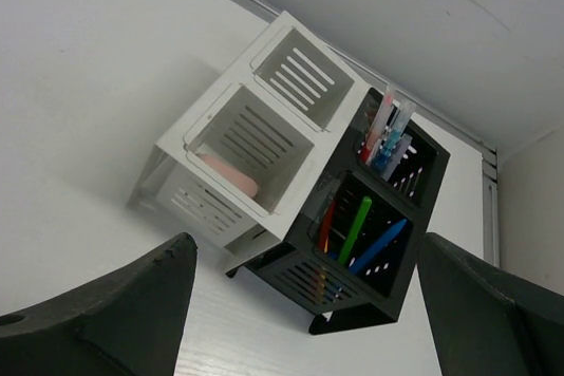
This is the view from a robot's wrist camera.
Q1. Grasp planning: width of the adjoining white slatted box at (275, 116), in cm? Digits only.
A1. 10.4

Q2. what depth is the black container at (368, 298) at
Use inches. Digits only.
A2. 12.2

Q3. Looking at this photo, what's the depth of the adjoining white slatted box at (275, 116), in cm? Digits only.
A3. 32.9

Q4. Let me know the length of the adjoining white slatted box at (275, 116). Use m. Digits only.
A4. 0.201

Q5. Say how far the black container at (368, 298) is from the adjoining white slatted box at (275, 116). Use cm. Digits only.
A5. 15.6

